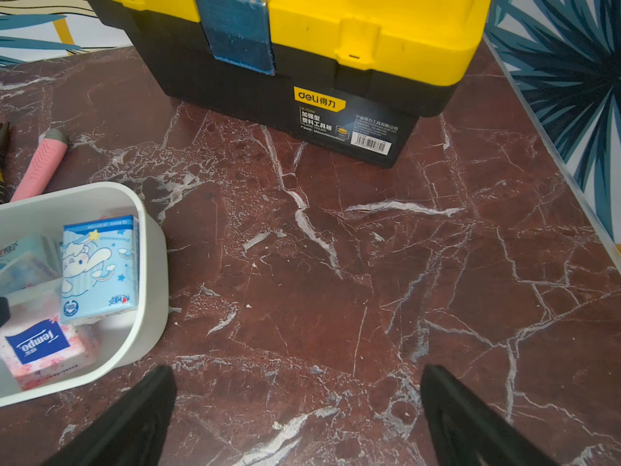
Question: In an image editor, if I drag the gripper horizontally until it overlaps the light blue cartoon packet at x=99, y=245, which direction, right or left, do I drag?
Answer: left

Question: If this image were rotated 180 degrees, which side of the light blue cartoon packet at x=99, y=245 would the gripper be on, left or right?
Answer: left

